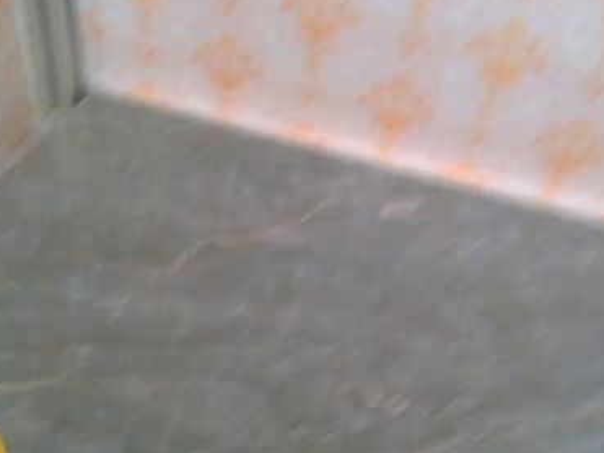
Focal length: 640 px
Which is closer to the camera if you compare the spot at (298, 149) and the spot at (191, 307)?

the spot at (191, 307)

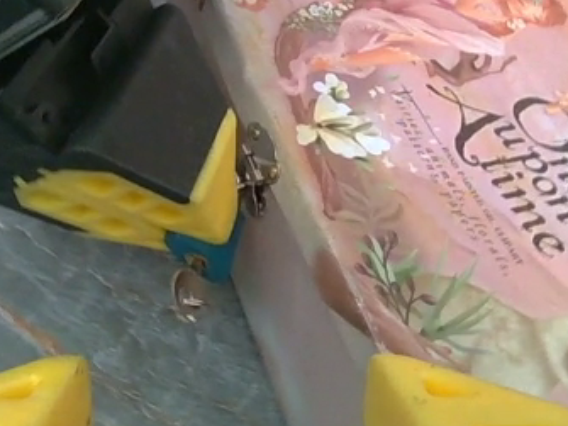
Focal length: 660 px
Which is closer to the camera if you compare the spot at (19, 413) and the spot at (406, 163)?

the spot at (19, 413)

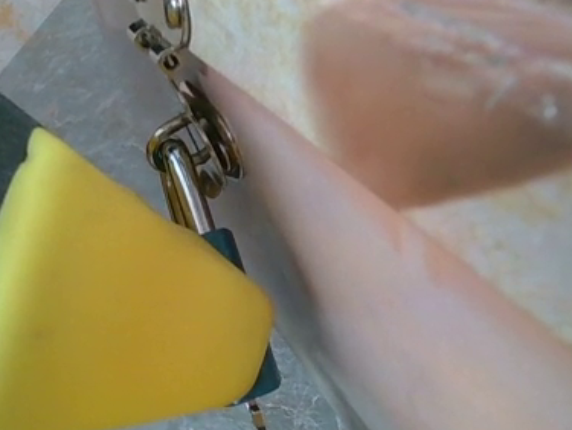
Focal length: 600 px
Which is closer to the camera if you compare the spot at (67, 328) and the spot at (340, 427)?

the spot at (67, 328)

